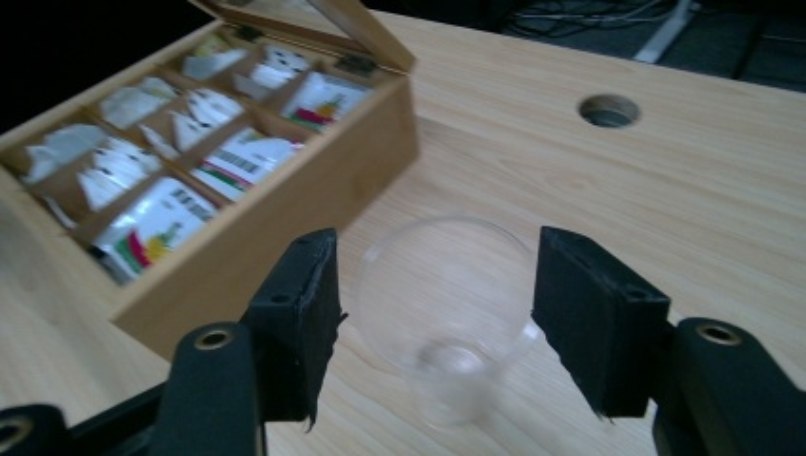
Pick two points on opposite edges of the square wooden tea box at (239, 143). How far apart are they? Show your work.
Actual size ≈ 22.5 cm
Edges: (65, 264), (392, 38)
Apparent size = √((392 − 65)² + (264 − 38)²) = 397 px
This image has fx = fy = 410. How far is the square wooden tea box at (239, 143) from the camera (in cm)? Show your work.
Distance from the camera = focal length × actual size ÷ apparent size = 410 × 22.5 ÷ 397 = 23.2 cm
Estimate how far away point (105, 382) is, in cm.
24.9
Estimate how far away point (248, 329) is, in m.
0.068
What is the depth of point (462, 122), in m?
0.366
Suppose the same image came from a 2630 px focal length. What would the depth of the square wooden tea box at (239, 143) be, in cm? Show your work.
Distance from the camera = focal length × actual size ÷ apparent size = 2630 × 22.5 ÷ 397 = 149.1 cm
